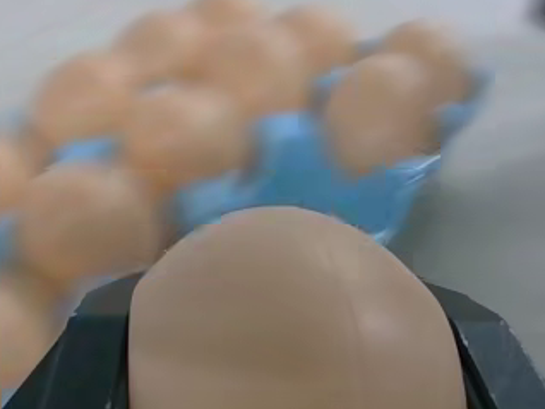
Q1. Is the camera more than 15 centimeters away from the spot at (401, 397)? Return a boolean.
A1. False

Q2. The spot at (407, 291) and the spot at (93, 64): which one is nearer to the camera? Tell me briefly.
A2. That's the spot at (407, 291).

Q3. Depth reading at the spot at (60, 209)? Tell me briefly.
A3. I'd estimate 17.3 centimeters.

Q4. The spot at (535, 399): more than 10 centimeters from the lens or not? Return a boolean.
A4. False

